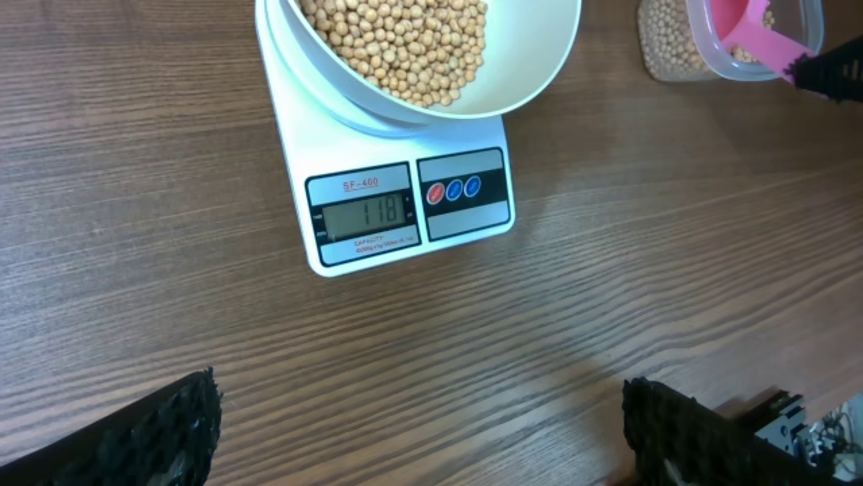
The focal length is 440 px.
estimated width of the display at pixel (x=364, y=216): 2.1 centimeters.
the display at pixel (x=364, y=216) measured length: 5.1 centimeters.
the scale at pixel (x=402, y=186) camera range: 28.3 centimeters.
